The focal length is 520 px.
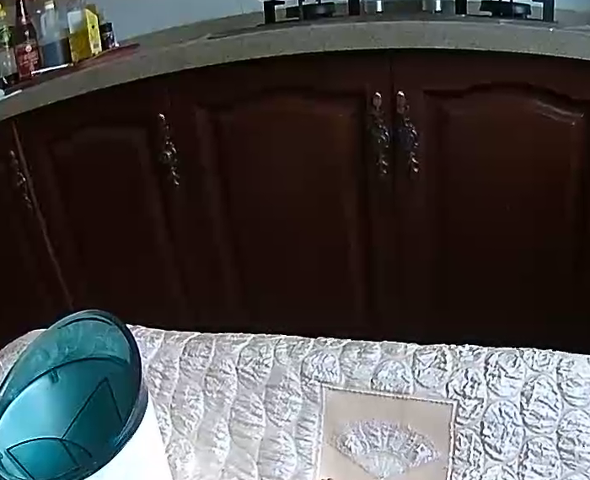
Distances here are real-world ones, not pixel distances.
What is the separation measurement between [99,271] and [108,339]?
2.951 ft

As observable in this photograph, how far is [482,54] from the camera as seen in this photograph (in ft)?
2.562

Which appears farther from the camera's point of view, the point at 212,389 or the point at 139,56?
the point at 139,56

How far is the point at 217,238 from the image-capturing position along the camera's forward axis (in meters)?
1.055

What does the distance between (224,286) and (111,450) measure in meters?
0.844

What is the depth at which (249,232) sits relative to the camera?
3.388 ft

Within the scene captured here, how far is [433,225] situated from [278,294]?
0.353 meters

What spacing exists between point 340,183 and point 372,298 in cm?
24.8

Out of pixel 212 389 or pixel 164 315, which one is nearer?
pixel 212 389

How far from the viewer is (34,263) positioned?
120.1cm

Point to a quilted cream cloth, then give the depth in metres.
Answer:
[550,450], 0.313 metres

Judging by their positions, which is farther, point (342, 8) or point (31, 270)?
point (31, 270)

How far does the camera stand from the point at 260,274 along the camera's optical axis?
1071 mm

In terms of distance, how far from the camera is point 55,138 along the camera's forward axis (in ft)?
3.401

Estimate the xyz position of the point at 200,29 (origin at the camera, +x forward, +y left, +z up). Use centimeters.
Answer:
(136.9, 27.8, 59.8)

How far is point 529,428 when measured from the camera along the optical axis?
32.6 centimetres

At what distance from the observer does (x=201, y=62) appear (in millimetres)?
886

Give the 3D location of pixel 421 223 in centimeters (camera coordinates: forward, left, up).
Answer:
(93.5, -22.8, 3.4)
